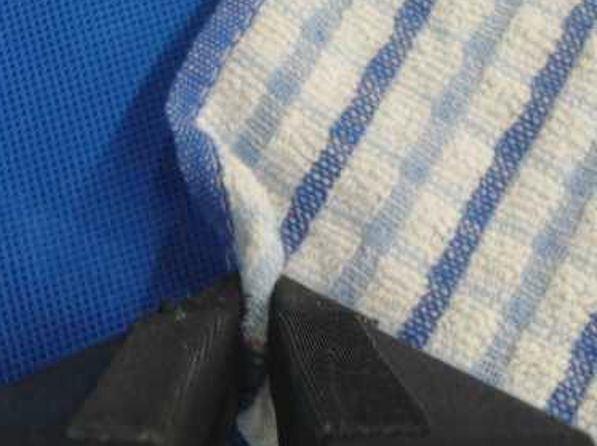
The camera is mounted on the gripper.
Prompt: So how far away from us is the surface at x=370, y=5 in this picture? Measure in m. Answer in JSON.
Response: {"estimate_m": 0.179}

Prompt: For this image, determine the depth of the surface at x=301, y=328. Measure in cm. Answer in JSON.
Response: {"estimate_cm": 12.9}

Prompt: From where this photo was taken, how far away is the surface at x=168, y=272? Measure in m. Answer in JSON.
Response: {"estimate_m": 0.164}

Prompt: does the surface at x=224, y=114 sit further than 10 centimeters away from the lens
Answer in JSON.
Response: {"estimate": true}

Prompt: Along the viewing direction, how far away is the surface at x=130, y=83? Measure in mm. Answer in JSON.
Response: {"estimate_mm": 171}

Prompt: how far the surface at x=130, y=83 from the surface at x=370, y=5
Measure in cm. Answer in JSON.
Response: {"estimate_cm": 4.4}

